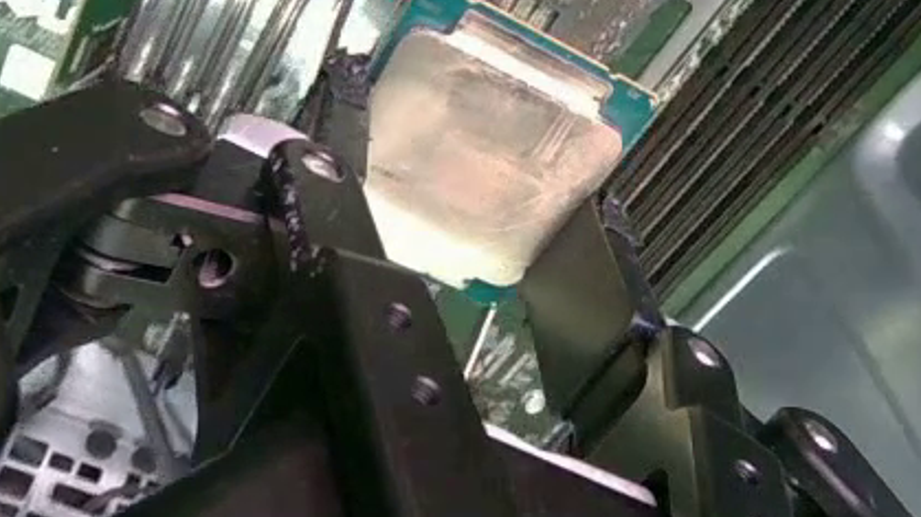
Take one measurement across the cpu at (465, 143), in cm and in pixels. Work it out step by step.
True span ≈ 4.1 cm
Edges: (370, 91), (576, 205)
Span in the image = √((576 - 370)² + (205 - 91)²) = 235 px
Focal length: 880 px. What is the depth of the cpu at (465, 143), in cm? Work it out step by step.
Distance from the camera = focal length · true span / span in the image = 880 · 4.1 / 235 = 15.4 cm
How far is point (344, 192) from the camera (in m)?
0.111
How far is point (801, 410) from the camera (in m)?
0.116
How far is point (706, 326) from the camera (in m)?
0.243
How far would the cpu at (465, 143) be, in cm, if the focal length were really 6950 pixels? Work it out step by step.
Distance from the camera = focal length · true span / span in the image = 6950 · 4.1 / 235 = 121.3 cm
